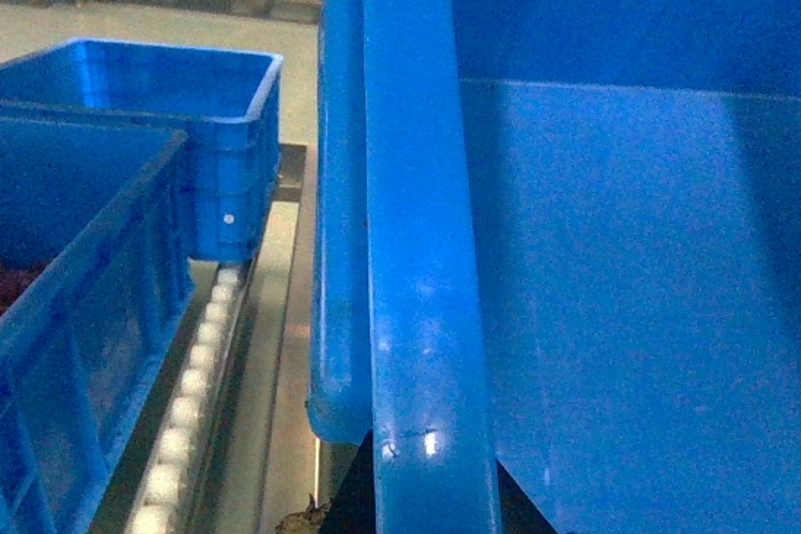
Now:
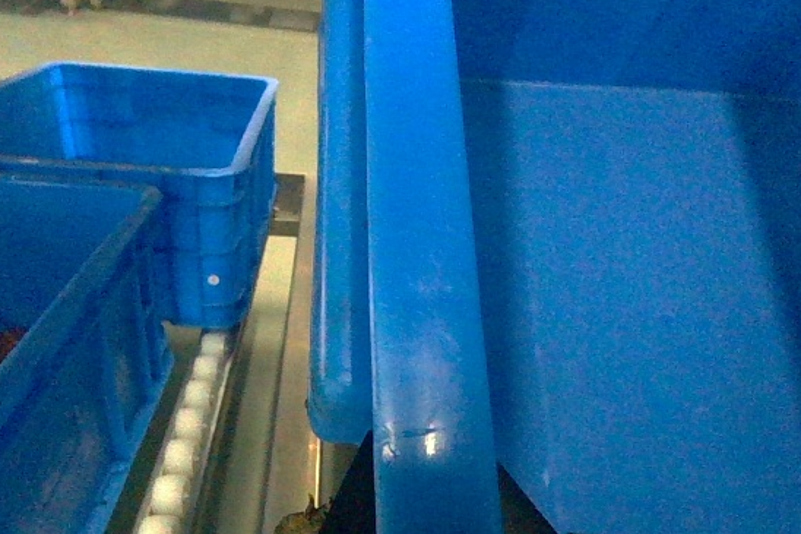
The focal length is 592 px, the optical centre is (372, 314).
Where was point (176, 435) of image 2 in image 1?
[198, 345]
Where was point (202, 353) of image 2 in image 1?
[219, 283]
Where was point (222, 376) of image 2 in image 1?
[236, 304]
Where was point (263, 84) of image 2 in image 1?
[269, 58]
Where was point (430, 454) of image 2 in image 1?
moved
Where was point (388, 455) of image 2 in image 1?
on the gripper
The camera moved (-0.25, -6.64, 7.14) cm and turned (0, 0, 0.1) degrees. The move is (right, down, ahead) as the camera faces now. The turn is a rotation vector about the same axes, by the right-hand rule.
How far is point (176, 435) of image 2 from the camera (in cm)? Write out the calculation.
In image 1: (198, 345)
Lens distortion: small
Corrected for the turn = (198, 345) rotated by (0, 0, -0.1) degrees = (198, 345)
Disparity in y = 345 − 435 = -90 px
Pixels from centre = 345 − 314 = 31 px
Depth = (focal length × move down − pixels from centre × move ahead) / disparity = (592 × (-6.64) − 31 × 7.14) / (-90) = (-3930.88 − 221.34) / (-90) = -4152.22 / (-90) = 46.1 cm
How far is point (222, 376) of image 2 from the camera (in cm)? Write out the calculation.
In image 1: (236, 304)
Lens distortion: small
Corrected for the turn = (236, 304) rotated by (0, 0, -0.1) degrees = (236, 304)
Disparity in y = 304 − 376 = -72 px
Pixels from centre = 304 − 314 = -10 px
Depth = (focal length × move down − pixels from centre × move ahead) / disparity = (592 × (-6.64) − (-10) × 7.14) / (-72) = (-3930.88 − (-71.4)) / (-72) = -3859.48 / (-72) = 53.6 cm
